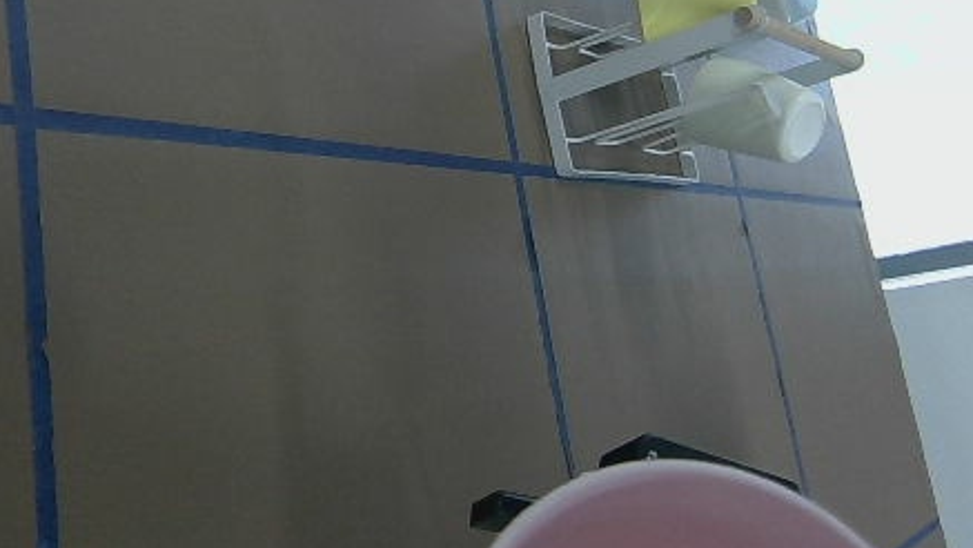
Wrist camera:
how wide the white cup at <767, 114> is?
63 millimetres or so.
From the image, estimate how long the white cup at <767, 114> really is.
100 millimetres, roughly.
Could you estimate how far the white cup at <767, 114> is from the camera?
That's 756 millimetres.
